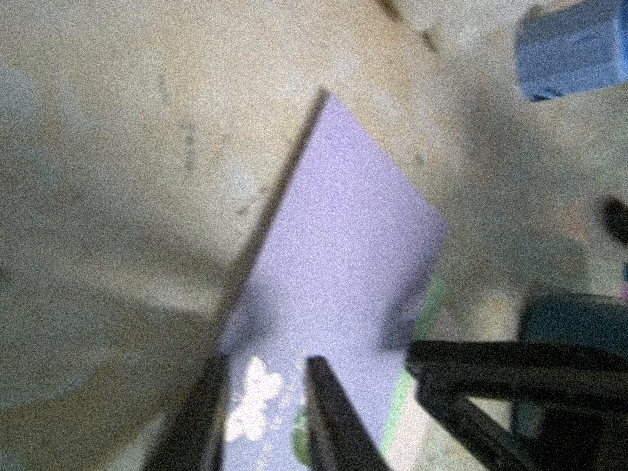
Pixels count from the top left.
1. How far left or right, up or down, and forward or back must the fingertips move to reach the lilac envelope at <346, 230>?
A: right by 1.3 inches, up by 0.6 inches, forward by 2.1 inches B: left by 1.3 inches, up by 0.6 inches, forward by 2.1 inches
A
